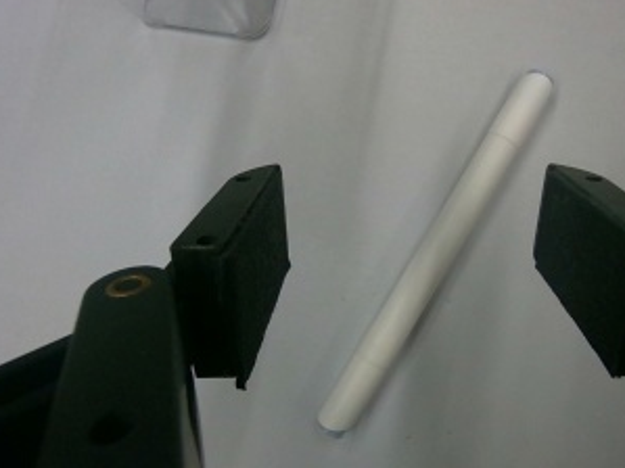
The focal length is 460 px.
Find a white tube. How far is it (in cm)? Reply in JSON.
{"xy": [515, 124], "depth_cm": 16.2}
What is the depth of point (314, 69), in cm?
18.5
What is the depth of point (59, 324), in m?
0.187
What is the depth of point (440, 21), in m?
0.180
